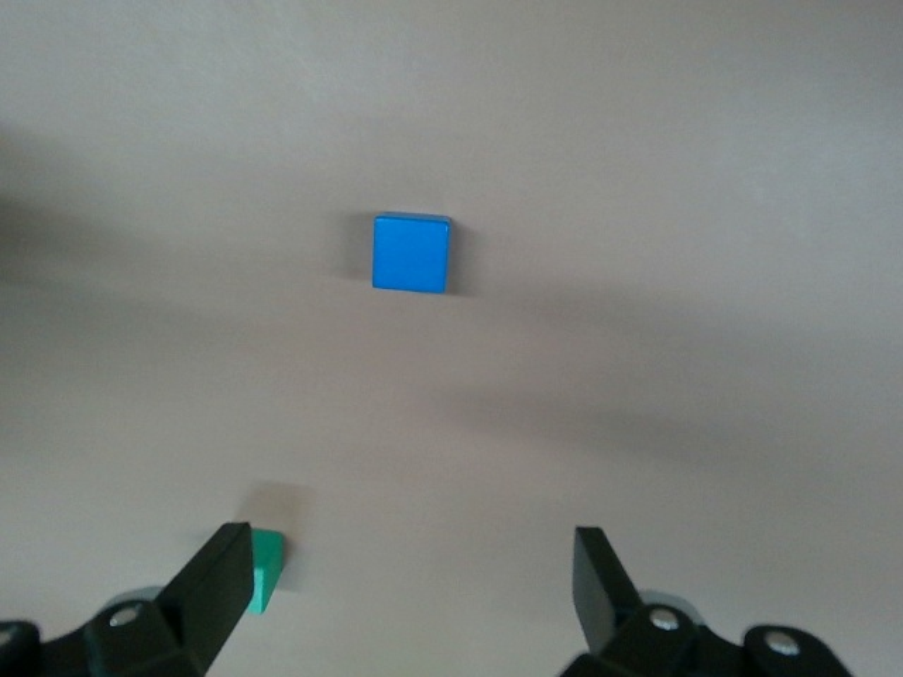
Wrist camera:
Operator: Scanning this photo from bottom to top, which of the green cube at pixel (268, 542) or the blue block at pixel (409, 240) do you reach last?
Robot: the blue block
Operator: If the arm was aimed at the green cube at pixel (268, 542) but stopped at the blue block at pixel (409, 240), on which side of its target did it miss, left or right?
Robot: right
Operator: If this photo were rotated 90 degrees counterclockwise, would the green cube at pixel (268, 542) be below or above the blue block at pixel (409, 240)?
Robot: below
